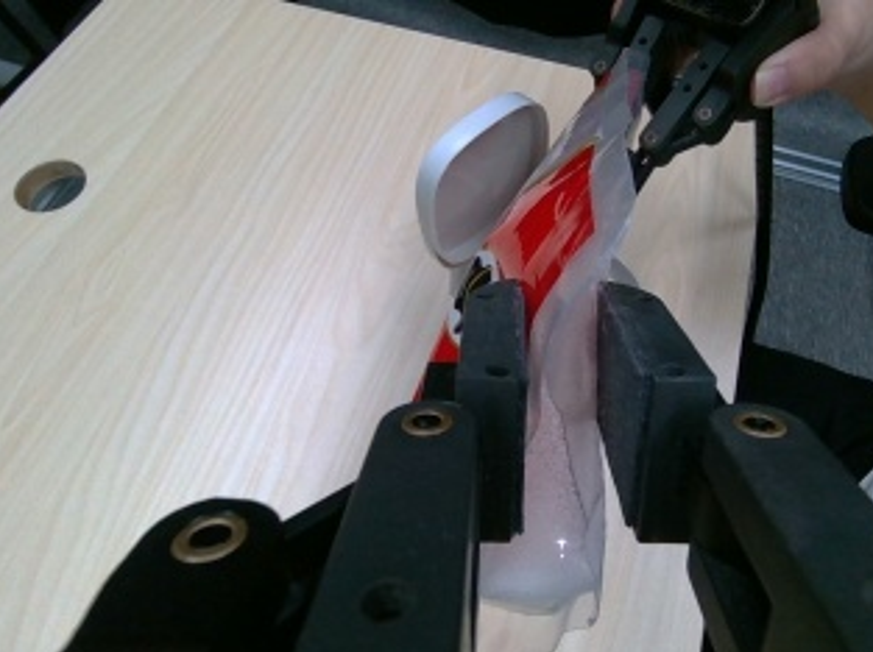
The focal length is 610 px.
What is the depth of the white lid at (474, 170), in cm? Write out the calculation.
Real size ≈ 7.4 cm
Endpoints: (426, 240), (524, 98)
Size in the image = √((524 − 426)² + (240 − 98)²) = 173 px
Distance = focal length × real size / size in the image = 610 × 7.4 / 173 = 26.1 cm
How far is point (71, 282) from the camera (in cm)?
41.1
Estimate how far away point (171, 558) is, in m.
0.057
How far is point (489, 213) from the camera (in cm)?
29.9
